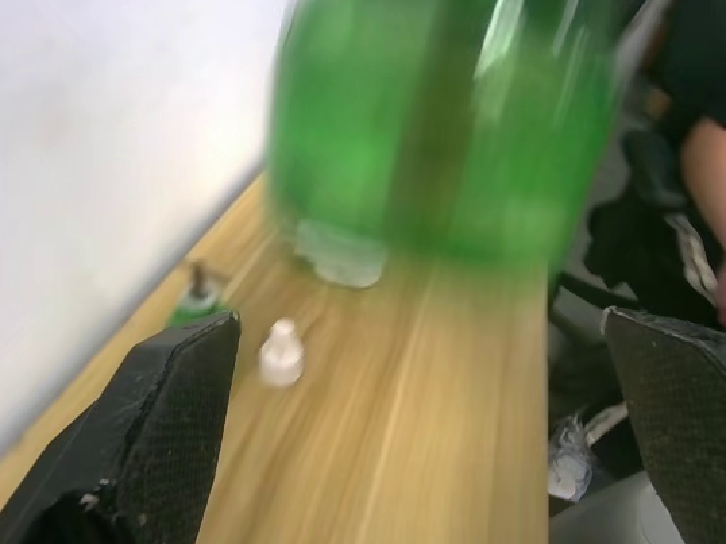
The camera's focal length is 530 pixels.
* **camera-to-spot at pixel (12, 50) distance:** 237 millimeters
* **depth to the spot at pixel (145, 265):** 392 millimeters
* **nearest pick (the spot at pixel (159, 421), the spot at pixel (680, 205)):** the spot at pixel (159, 421)
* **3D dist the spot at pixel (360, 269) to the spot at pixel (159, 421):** 351 millimeters
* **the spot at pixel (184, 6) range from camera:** 359 millimeters
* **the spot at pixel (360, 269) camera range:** 417 millimeters
